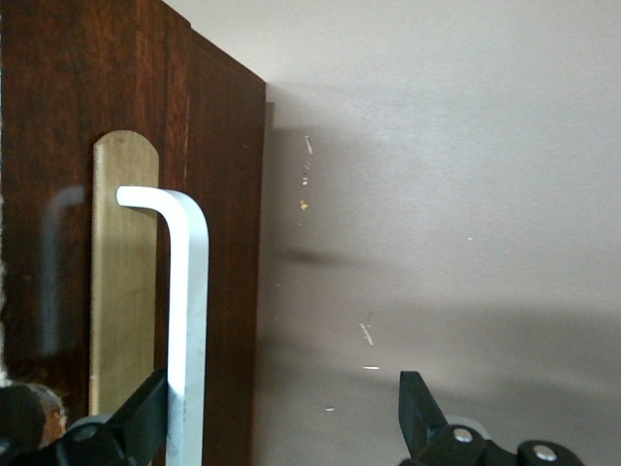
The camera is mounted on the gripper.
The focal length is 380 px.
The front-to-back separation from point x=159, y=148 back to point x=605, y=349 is 4 centimeters.
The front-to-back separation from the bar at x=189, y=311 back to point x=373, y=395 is 13 centimeters.
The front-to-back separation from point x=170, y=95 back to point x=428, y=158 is 6 centimeters.
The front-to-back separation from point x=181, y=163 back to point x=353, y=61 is 6 centimeters.
